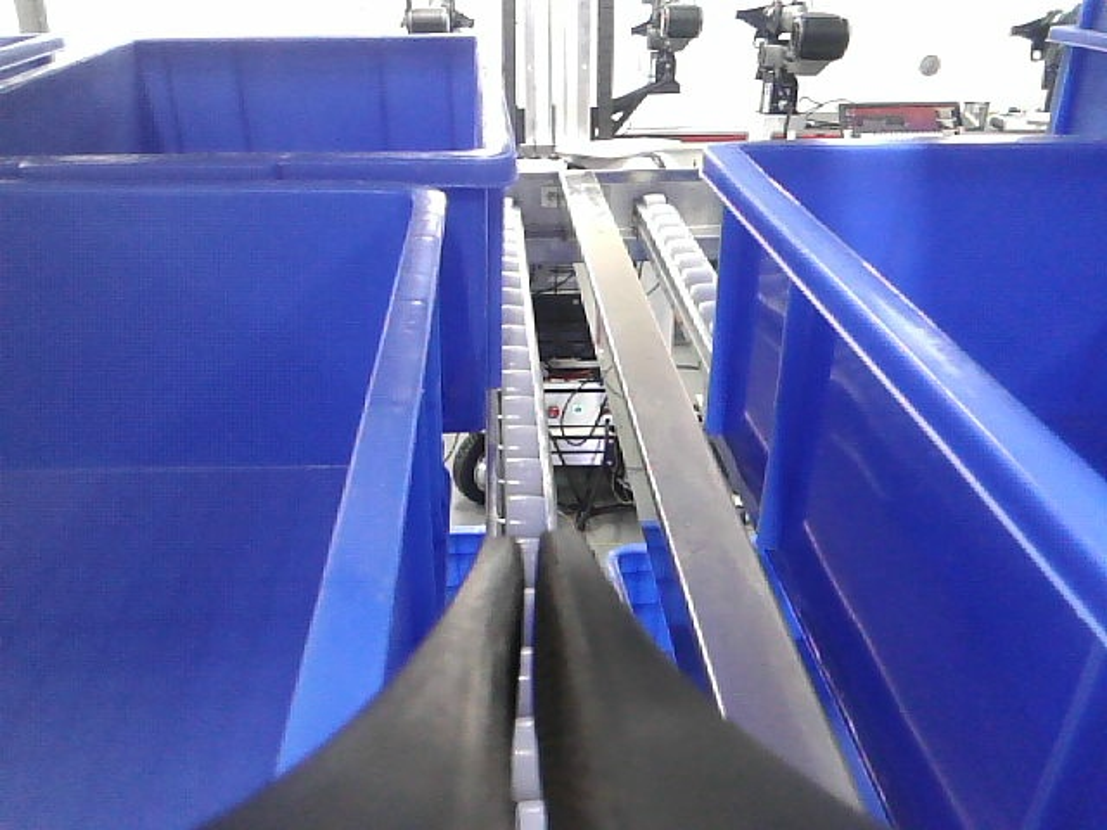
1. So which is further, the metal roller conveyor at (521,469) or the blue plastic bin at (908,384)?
The metal roller conveyor
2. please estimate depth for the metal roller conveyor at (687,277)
~77.9 centimetres
